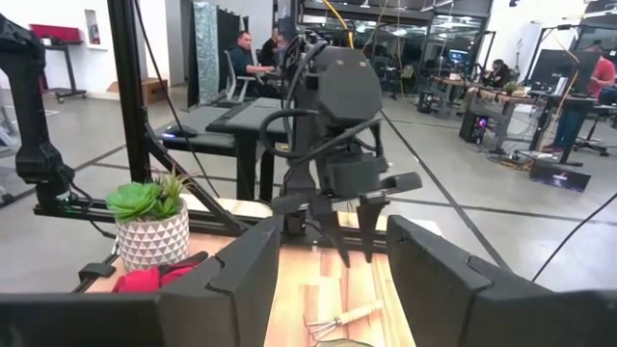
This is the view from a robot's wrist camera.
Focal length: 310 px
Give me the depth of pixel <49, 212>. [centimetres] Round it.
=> Roughly 76cm from the viewpoint.
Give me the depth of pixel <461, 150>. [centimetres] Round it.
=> Roughly 457cm from the viewpoint.
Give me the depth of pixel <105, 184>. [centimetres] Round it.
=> Roughly 271cm from the viewpoint.
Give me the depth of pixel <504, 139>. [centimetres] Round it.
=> Roughly 453cm from the viewpoint.
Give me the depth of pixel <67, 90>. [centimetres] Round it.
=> Roughly 510cm from the viewpoint.
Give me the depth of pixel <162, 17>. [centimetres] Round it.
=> Roughly 506cm from the viewpoint.
